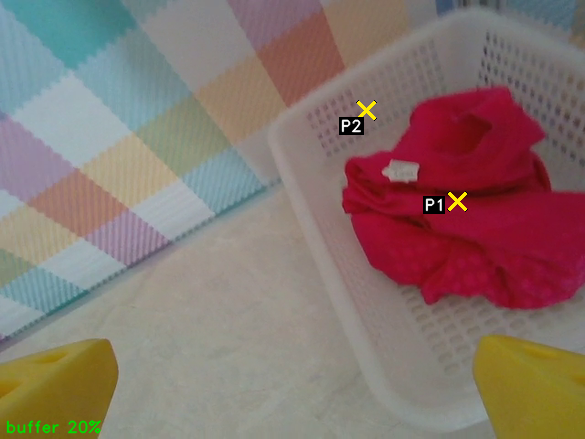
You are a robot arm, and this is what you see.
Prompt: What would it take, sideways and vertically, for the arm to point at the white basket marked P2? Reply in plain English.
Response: The gripper is lined up with the white basket marked P2 once it moves 90 mm right and 1 mm up.

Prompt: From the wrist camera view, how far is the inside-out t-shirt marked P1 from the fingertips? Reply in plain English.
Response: The inside-out t-shirt marked P1 sits 228 mm from the gripper's fingertips.

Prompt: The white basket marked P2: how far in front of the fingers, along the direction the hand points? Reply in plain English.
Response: Ignoring sideways offset, the white basket marked P2 is ahead of the fingertips along the gripper's pointing direction by 378 mm.

